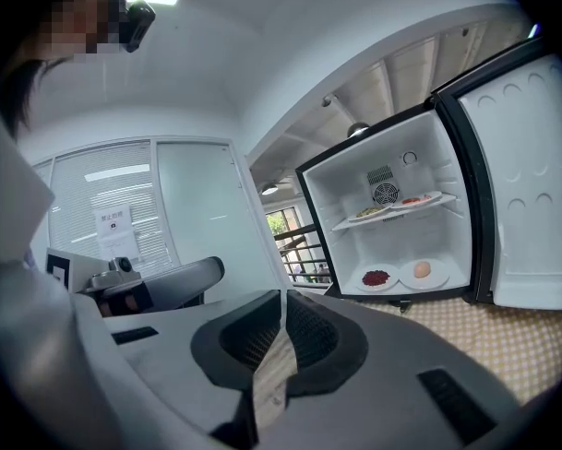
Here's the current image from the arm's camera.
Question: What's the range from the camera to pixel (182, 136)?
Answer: 1.23 m

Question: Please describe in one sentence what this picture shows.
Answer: A wide-angle view over a grey and black gripper shows an open compact refrigerator holding plates of food on a checkered cloth, with a glass-panelled partition bearing a posted notice on the left.

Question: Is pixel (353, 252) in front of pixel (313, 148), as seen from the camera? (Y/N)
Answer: Y

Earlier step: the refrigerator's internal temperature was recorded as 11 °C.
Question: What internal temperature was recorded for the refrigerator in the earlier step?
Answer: The recorded internal temperature was 11 °C.

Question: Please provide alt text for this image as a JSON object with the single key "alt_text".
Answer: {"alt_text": "Fisheye view from a gripper facing an open small refrigerator with plates of food inside, in a bright white room."}

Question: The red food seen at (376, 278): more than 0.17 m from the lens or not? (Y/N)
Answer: Y

